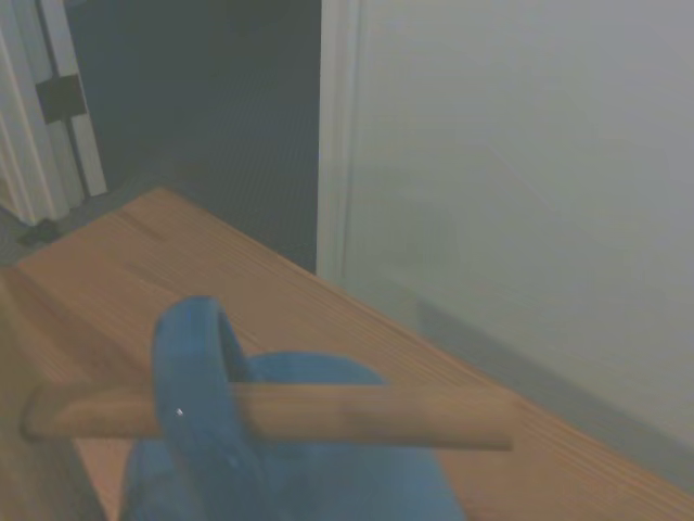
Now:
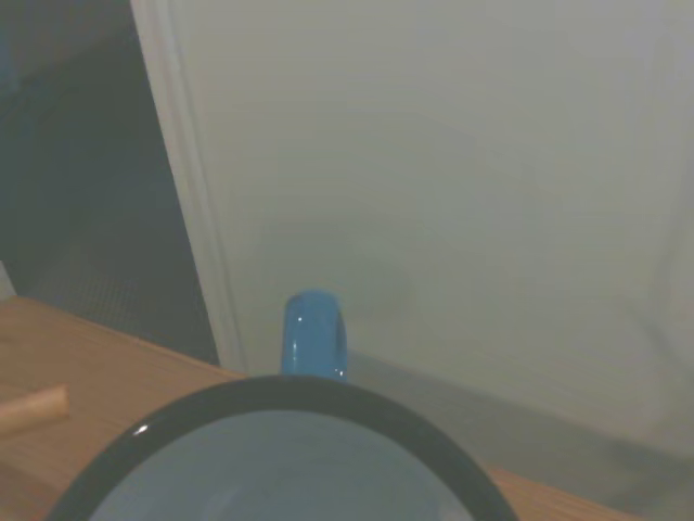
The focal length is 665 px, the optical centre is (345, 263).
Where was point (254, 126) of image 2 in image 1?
[432, 62]
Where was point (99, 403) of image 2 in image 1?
[256, 329]
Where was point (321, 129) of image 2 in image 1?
[514, 79]
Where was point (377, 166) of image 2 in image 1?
[572, 133]
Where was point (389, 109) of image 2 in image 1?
[611, 70]
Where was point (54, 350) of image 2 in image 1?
[209, 259]
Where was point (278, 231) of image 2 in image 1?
[423, 183]
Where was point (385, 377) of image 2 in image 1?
[501, 363]
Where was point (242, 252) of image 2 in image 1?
[374, 197]
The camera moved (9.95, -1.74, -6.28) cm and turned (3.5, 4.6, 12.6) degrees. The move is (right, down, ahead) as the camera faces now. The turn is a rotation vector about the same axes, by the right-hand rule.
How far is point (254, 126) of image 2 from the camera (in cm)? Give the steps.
In image 1: (432, 62)
Lens distortion: small
With the camera's turn undone = (432, 62) rotated by (-3.5, -4.6, -12.6) degrees = (337, 98)
Disparity in x = 337 - 254 = 83 px
Pixels from centre = 337 - 345 = -8 px
Depth = (focal length * move right - pixels from centre * move ahead) / disparity = (665 * 9.95 - (-8) * (-6.28)) / 83 = (6616.75 - 50.24) / 83 = 6566.51 / 83 = 79.1 cm
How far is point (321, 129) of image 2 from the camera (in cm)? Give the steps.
In image 1: (514, 79)
Lens distortion: small
With the camera's turn undone = (514, 79) rotated by (-3.5, -4.6, -12.6) degrees = (418, 99)
Disparity in x = 418 - 321 = 97 px
Pixels from centre = 418 - 345 = 73 px
Depth = (focal length * move right - pixels from centre * move ahead) / disparity = (665 * 9.95 - 73 * (-6.28)) / 97 = (6616.75 - (-458.44)) / 97 = 7075.19 / 97 = 72.9 cm
